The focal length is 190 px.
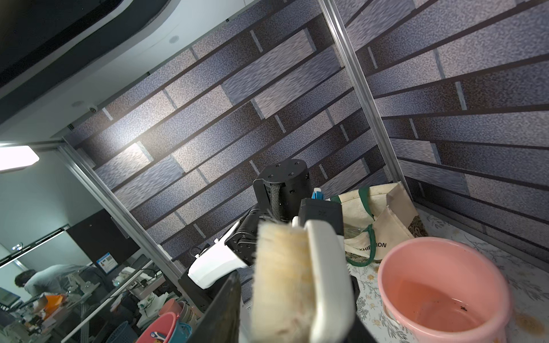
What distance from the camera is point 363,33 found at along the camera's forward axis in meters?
0.607

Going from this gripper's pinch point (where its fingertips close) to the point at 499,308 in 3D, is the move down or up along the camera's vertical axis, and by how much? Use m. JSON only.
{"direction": "down", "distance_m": 0.158}

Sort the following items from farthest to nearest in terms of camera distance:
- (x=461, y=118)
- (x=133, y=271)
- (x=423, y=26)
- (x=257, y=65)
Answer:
(x=133, y=271) → (x=257, y=65) → (x=461, y=118) → (x=423, y=26)

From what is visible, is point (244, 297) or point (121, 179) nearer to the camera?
point (121, 179)

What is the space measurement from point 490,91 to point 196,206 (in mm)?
889

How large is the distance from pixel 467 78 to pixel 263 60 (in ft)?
1.811

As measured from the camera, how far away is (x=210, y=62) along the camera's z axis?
2.112 feet

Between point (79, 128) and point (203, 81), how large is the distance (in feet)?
1.445

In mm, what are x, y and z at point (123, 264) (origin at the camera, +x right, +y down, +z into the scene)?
(-679, 375, 845)

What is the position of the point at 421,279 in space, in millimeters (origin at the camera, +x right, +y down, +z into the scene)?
(378, 263, 506)

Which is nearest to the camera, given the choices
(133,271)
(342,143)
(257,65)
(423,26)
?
(423,26)

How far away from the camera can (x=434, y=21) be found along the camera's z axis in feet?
1.371

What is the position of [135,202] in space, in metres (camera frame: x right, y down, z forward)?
(-0.534, 0.104, 0.724)

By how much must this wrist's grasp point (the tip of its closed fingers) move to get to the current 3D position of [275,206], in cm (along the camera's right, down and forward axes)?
(-0.3, -0.9, 16.0)

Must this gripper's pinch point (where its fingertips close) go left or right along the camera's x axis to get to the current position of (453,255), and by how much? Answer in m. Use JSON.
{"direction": "right", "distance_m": 0.400}

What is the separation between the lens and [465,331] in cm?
31.5

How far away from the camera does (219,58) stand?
0.645m

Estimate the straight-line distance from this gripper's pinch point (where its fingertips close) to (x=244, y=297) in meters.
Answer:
0.959

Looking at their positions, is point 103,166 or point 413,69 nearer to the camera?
point 413,69

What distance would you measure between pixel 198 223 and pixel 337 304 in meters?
0.799

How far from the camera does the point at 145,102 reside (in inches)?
25.50

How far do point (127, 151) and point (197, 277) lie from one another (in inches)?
21.02

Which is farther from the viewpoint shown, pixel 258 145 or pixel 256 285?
pixel 258 145

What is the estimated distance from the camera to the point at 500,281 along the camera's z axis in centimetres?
33.7

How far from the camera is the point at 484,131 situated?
45.2 centimetres

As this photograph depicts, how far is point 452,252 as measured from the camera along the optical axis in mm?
435

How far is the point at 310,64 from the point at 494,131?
0.533 metres
